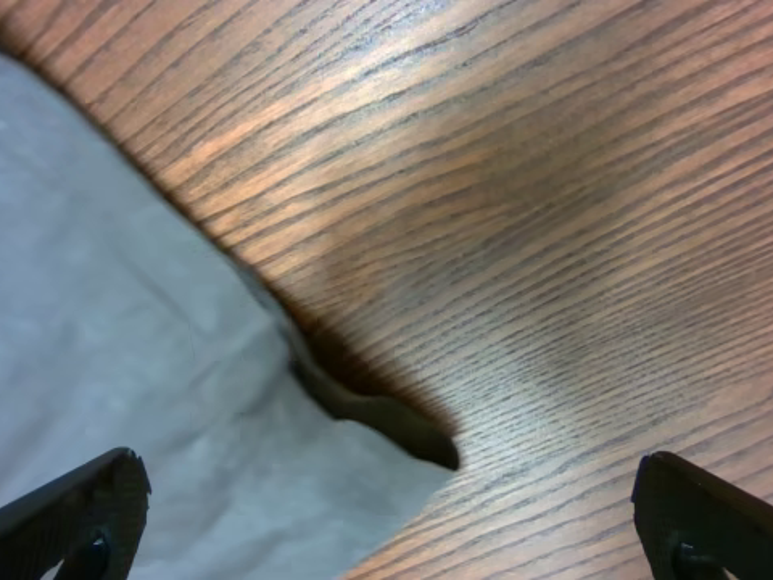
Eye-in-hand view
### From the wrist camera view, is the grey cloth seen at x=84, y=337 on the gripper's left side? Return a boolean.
true

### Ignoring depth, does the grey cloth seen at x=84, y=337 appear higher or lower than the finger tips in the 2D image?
The grey cloth seen at x=84, y=337 is higher in the 2D image.

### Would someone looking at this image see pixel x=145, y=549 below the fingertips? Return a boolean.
True.

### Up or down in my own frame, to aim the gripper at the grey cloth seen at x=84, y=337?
Move the gripper down.

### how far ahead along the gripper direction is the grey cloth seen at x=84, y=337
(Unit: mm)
I'd say 111 mm.

